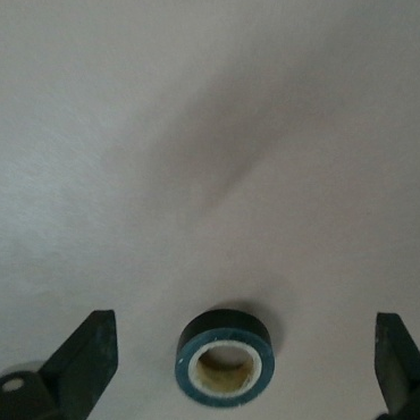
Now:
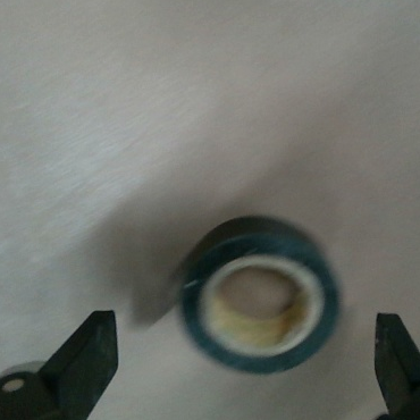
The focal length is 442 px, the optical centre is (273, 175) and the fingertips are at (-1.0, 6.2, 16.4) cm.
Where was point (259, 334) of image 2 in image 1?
[225, 383]
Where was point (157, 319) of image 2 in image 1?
[160, 377]
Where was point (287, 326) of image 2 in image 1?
[243, 377]
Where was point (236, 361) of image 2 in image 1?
[212, 402]
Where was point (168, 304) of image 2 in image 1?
[166, 368]
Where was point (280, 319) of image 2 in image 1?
[238, 372]
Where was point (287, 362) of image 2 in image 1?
[244, 400]
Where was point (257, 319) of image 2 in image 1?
[223, 372]
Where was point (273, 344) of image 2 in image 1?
[234, 389]
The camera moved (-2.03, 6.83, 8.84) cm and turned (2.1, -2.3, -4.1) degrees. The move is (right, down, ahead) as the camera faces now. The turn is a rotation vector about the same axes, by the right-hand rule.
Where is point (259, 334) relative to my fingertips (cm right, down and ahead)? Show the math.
Match in image 1: (225, 383)
Lens distortion: small
Corrected for the turn = (225, 383) rotated by (-2.1, 2.3, 4.1) degrees = (227, 399)
Disparity in y = 399 − 334 = 65 px
Pixels from centre = 399 − 175 = 224 px
Depth = (focal length × move down − pixels from centre × move ahead) / disparity = (442 × 6.83 − 224 × 8.84) / 65 = (3018.86 − 1980.16) / 65 = 1038.7 / 65 = 16.0 cm
Right of the camera = (x − centre x) × depth / focal length = (259 − 273) × 16.0 / 442 = -0.5 cm
Down from the camera = (y − centre y) × depth / focal length = (334 − 175) × 16.0 / 442 = 5.8 cm
Offset = (right, down, depth) − fingertips = (-0.5, 5.8, 16.0) − (-1.0, 6.2, 16.4) = (0.5, -0.4, -0.4) cm
Would closing now pinch that exact spot? yes
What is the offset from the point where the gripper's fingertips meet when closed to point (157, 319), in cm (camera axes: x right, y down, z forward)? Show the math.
Match in image 1: (160, 377)
Lens distortion: small
Corrected for the turn = (160, 377) rotated by (-2.1, 2.3, 4.1) degrees = (162, 387)
Disparity in y = 387 − 319 = 68 px
Pixels from centre = 387 − 175 = 212 px
Depth = (focal length × move down − pixels from centre × move ahead) / disparity = (442 × 6.83 − 212 × 8.84) / 68 = (3018.86 − 1874.08) / 68 = 1144.78 / 68 = 16.8 cm
Right of the camera = (x − centre x) × depth / focal length = (157 − 273) × 16.8 / 442 = -4.4 cm
Down from the camera = (y − centre y) × depth / focal length = (319 − 175) × 16.8 / 442 = 5.5 cm
Offset = (right, down, depth) − fingertips = (-4.4, 5.5, 16.8) − (-1.0, 6.2, 16.4) = (-3.4, -0.7, 0.4) cm
Would closing now pinch that exact spot? maybe
